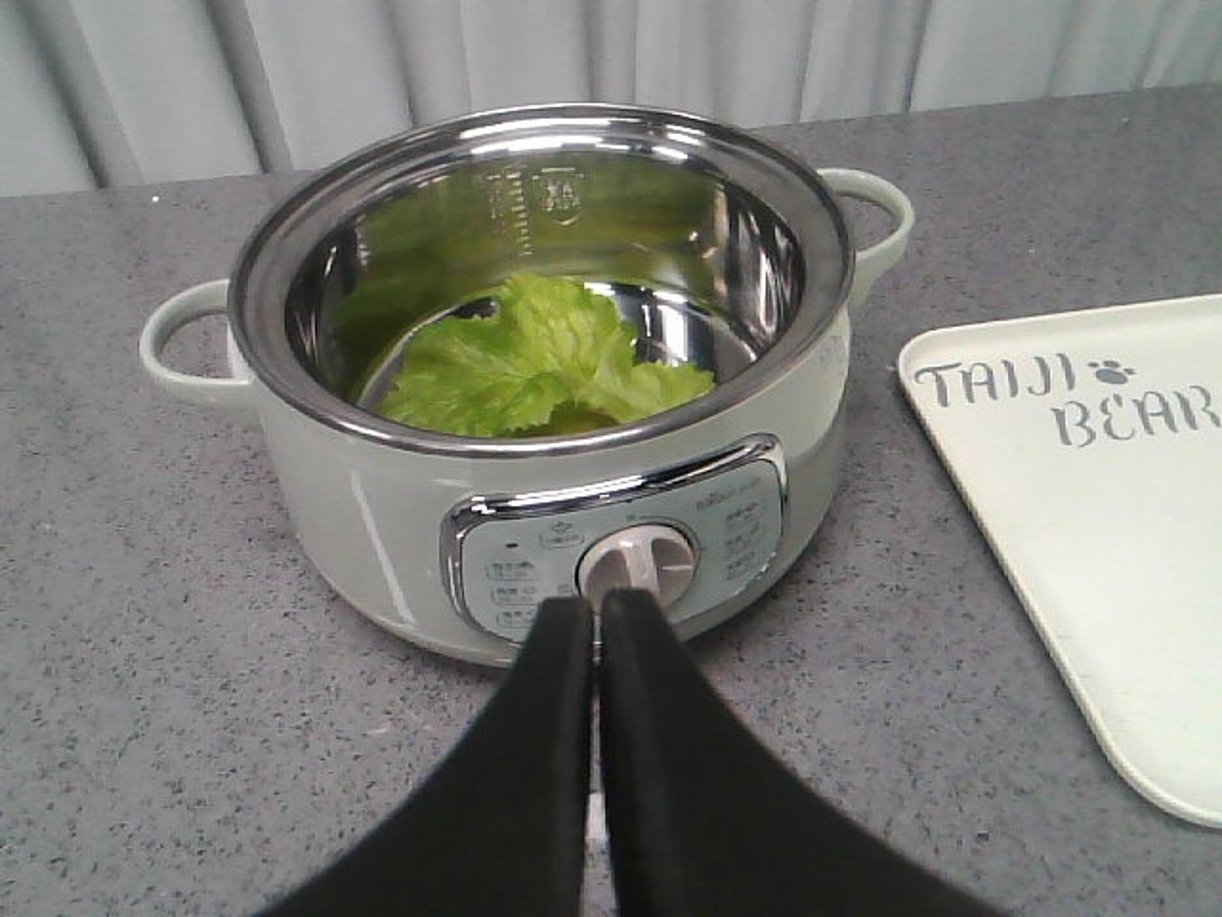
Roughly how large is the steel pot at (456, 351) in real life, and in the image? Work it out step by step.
Real size ≈ 24.3 cm
Endpoints: (221, 281), (836, 464)
Size in the image = sqrt((836 - 221)^2 + (464 - 281)^2) = 642 px
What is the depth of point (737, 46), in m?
0.70
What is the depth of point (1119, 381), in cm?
47.7
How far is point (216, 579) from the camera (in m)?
0.43
